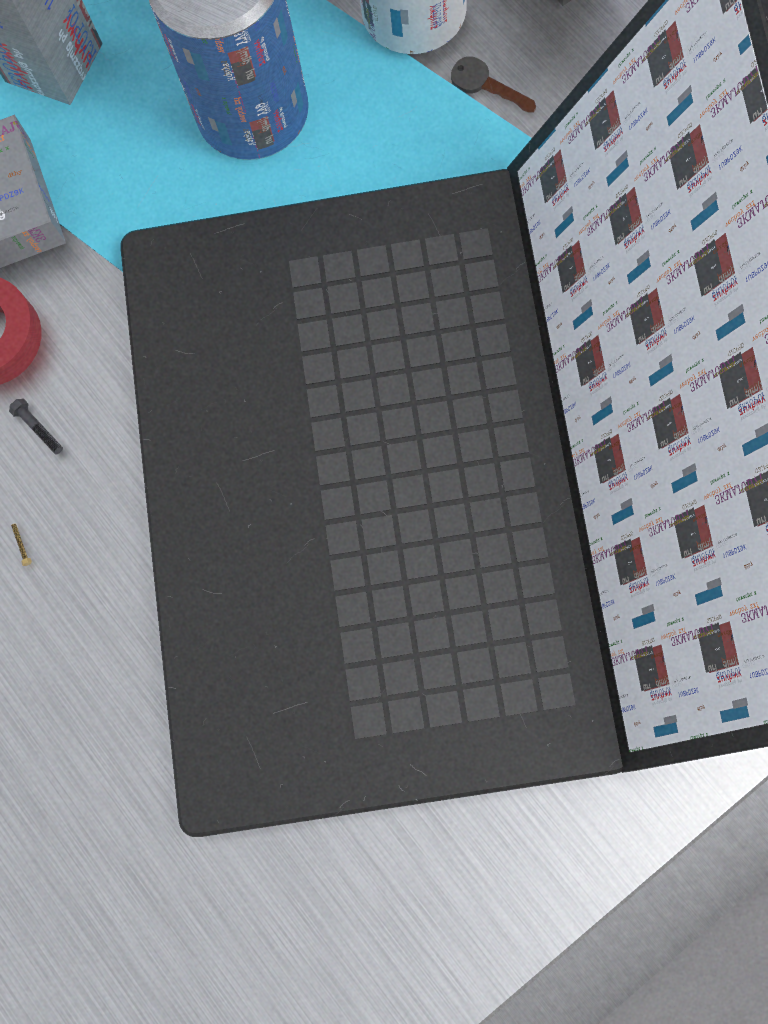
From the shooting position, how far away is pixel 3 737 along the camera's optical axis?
64.3 cm

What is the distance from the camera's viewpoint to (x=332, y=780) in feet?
2.011

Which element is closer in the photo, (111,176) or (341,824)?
(341,824)

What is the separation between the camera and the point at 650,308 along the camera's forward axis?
56.8cm

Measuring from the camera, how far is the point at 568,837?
61.2 centimetres

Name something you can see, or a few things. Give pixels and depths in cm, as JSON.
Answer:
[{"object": "laptop", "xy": [472, 456], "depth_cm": 64.7}, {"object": "key", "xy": [481, 79], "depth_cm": 71.3}]

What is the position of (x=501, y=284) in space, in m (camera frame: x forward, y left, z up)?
(0.671, -0.064, 0.124)

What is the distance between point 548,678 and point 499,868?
97 millimetres

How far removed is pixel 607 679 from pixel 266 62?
0.357 metres

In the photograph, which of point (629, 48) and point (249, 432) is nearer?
point (629, 48)

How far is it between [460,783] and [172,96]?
1.404 ft

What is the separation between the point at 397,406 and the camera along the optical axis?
0.658 metres

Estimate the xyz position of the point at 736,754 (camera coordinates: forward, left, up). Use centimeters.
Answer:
(61.7, -17.6, -12.1)

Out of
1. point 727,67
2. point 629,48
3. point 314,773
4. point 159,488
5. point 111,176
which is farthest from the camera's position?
point 111,176

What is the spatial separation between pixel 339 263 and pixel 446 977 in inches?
14.79

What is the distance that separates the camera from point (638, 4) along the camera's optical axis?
2.371 feet

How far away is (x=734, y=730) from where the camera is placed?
526 millimetres

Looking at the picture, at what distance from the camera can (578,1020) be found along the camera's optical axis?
1.206 meters
